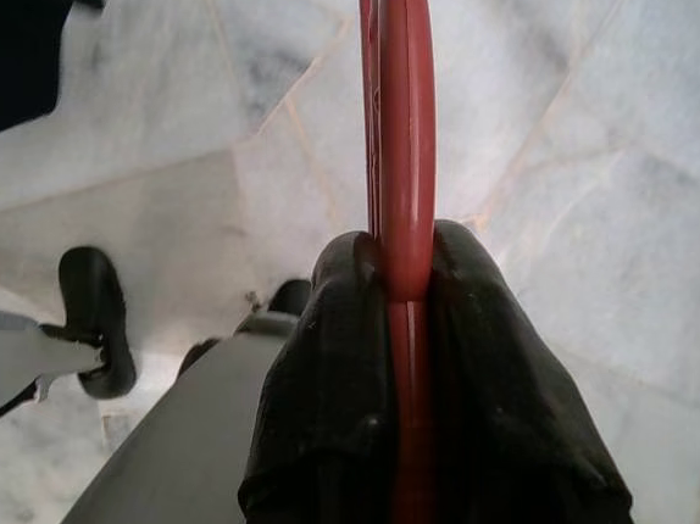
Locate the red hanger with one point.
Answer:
(406, 162)

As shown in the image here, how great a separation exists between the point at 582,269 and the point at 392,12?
66.5 centimetres

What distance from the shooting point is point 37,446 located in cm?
67.8

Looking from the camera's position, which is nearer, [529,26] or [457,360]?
[457,360]

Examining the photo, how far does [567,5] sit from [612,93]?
126 mm

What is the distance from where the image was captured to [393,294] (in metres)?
0.075

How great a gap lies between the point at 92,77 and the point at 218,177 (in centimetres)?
19.0

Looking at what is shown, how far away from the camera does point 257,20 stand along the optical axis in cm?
59.6

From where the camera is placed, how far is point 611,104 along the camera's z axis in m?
0.650

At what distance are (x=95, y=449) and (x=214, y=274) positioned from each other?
314mm

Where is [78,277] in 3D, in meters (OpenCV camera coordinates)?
(-0.333, 0.019, 0.591)

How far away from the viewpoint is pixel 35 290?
1.971 ft

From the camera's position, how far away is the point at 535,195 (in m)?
0.649

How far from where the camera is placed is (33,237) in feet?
1.953

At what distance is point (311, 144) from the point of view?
613 millimetres

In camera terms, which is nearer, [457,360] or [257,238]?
[457,360]

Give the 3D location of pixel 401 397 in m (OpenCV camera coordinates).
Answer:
(0.007, 0.019, 0.068)
